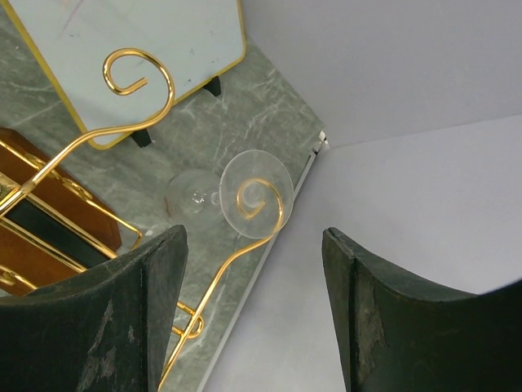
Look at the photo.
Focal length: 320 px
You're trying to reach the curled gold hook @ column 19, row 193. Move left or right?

Left

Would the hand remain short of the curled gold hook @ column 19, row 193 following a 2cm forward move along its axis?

No

